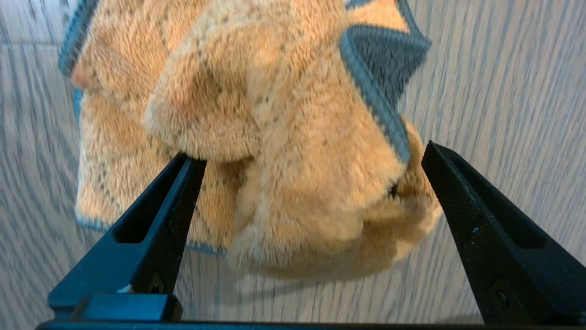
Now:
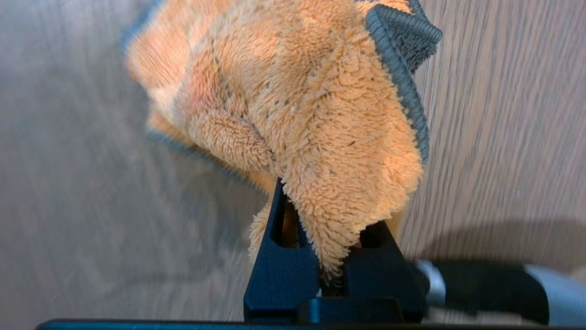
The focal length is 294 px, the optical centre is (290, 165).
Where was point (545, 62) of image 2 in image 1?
[546, 144]
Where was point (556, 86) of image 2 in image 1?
[556, 169]
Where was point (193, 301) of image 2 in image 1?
out of view
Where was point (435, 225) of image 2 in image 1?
[422, 314]
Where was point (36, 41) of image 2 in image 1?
out of view
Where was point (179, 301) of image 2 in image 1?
out of view
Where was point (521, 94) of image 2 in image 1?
[520, 177]
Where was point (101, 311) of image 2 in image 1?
out of view
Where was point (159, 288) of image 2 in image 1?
out of view
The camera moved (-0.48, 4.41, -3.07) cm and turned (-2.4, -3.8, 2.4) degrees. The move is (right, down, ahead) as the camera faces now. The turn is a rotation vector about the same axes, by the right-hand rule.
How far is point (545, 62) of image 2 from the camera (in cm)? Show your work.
In image 1: (546, 144)
Lens distortion: too large to triangulate
Depth by eye ~ 19.8 cm
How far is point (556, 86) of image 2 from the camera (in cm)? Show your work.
In image 1: (556, 169)
Lens distortion: too large to triangulate
Depth by eye ~ 20.6 cm
